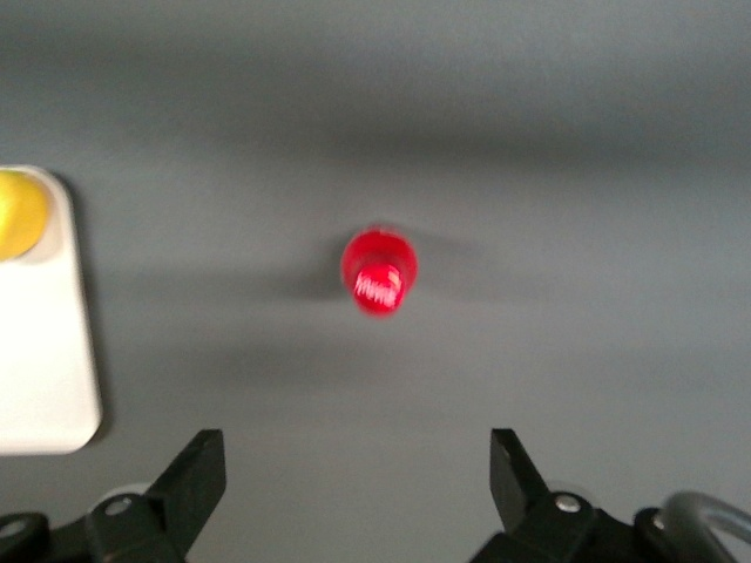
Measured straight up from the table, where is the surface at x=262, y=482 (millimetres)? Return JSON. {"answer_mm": 0}
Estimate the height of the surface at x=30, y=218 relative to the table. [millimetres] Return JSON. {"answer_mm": 26}
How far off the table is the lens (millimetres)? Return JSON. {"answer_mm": 402}
